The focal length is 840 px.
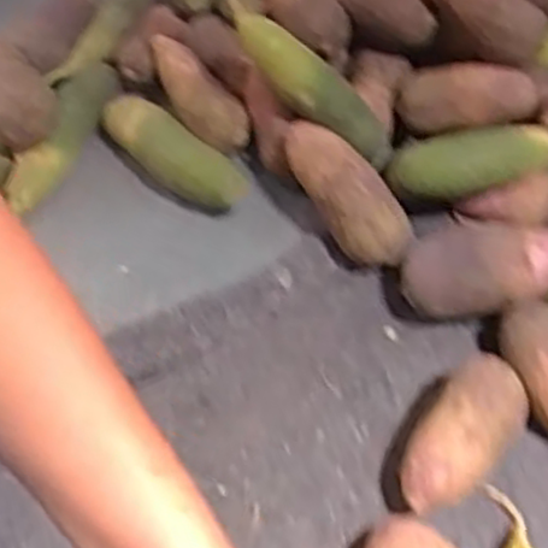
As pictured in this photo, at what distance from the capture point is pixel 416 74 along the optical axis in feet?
2.915

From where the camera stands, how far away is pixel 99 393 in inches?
14.35

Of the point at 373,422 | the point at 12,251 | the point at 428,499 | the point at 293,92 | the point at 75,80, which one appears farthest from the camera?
the point at 75,80

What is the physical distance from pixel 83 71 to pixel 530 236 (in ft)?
1.781

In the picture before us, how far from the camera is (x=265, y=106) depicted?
86.7 centimetres

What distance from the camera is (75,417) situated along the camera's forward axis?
361 mm

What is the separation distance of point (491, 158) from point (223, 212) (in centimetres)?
27.8

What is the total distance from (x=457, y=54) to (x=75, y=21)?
0.465m

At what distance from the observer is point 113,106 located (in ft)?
2.998

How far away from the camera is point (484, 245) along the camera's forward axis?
2.445 feet

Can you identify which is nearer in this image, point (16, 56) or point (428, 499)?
point (428, 499)

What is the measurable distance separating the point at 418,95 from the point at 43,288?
0.592 m

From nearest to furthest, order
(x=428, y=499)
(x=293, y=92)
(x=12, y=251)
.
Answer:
(x=12, y=251)
(x=428, y=499)
(x=293, y=92)

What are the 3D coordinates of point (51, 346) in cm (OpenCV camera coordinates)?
(-9.1, 2.8, 36.3)

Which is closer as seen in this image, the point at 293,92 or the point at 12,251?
the point at 12,251

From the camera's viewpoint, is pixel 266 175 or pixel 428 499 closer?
pixel 428 499

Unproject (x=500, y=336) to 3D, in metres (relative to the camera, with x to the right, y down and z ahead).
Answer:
(0.197, 0.053, 0.733)

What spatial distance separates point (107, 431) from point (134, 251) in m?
0.480

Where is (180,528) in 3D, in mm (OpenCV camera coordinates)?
(-36, 98, 357)

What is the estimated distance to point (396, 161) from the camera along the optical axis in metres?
0.866

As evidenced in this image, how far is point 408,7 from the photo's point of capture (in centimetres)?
86.7

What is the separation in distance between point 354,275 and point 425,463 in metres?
0.217

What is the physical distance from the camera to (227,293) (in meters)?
0.804
